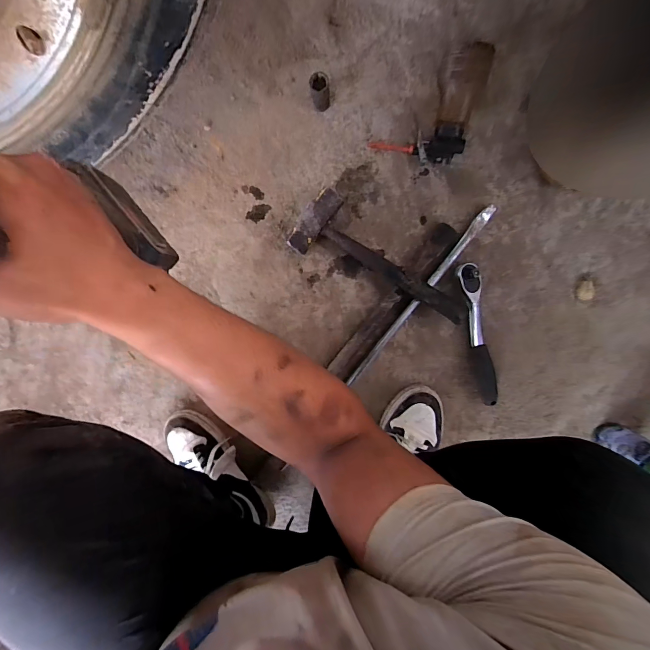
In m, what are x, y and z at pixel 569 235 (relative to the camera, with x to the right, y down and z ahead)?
(0.406, -0.149, 0.599)

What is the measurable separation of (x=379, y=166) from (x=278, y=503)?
643 millimetres

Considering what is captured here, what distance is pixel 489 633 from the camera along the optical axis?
0.16 meters

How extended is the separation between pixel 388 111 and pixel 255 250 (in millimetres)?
319

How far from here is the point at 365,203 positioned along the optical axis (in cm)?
60.0

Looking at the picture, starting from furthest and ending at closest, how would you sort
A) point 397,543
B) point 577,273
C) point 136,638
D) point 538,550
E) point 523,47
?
point 577,273 > point 523,47 > point 136,638 > point 397,543 > point 538,550

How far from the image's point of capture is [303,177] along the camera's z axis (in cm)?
59.8

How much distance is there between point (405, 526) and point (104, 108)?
1.655 ft

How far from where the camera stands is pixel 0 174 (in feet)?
0.52

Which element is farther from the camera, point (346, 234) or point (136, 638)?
point (346, 234)

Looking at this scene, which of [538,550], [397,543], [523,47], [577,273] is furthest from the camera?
[577,273]

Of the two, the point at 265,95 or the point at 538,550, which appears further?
the point at 265,95

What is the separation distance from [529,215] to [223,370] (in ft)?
1.92

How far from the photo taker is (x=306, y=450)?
0.975ft

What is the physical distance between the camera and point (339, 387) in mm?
301

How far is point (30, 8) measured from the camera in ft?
0.97

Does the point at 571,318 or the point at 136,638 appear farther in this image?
the point at 571,318

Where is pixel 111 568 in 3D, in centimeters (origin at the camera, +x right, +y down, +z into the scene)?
(-18.3, 20.8, 29.0)

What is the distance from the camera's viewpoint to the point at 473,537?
205 millimetres

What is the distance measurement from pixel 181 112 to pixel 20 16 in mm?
302

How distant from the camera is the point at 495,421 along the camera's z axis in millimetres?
640

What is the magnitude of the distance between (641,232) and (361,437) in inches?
25.19

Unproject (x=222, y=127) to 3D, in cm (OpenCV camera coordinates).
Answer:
(-17.7, -34.0, 59.1)
